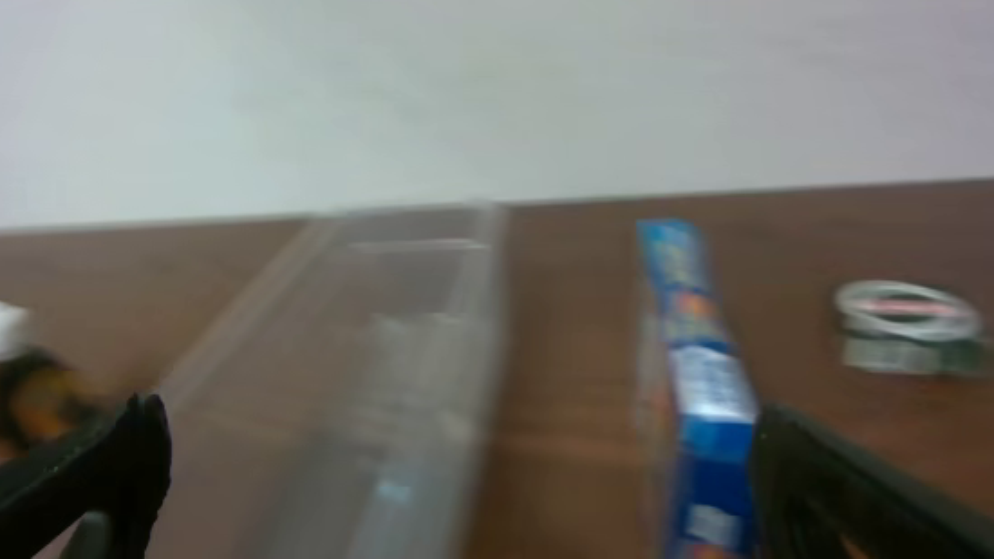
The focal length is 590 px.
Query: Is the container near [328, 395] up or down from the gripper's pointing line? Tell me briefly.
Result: You'd move down.
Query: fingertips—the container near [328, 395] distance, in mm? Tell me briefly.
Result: The container near [328, 395] sits 331 mm from the gripper's fingertips.
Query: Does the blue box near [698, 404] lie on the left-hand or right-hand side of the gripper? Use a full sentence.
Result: To center on the blue box near [698, 404], the arm must translate right.
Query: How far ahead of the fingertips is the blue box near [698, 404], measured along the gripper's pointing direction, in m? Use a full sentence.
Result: The gripper's remaining advance to be level with the blue box near [698, 404] is 0.092 m.
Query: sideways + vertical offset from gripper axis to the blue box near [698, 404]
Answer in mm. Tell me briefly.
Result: Shift 85 mm right and 71 mm down.
